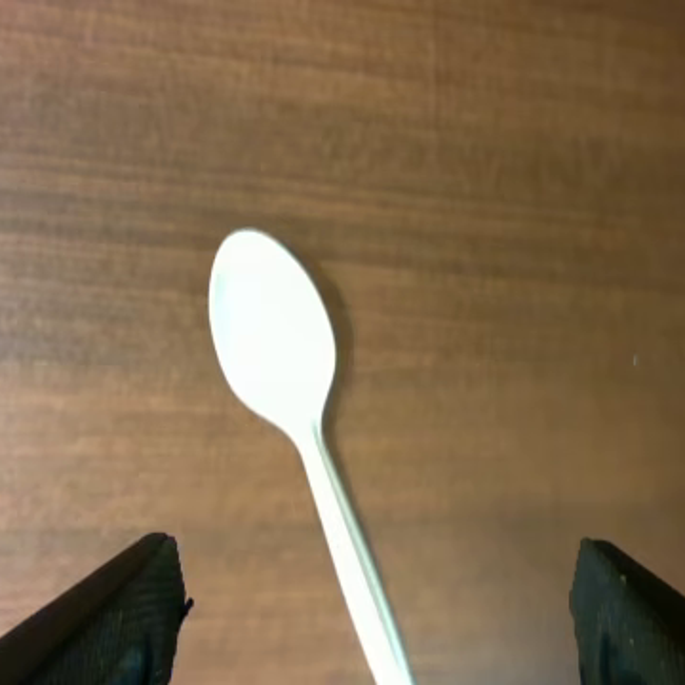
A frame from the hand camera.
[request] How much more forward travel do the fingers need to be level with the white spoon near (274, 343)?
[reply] I'd say 11.6 centimetres.
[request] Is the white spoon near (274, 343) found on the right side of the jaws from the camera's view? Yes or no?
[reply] no
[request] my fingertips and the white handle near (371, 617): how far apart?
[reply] About 12.0 centimetres from the white handle near (371, 617).
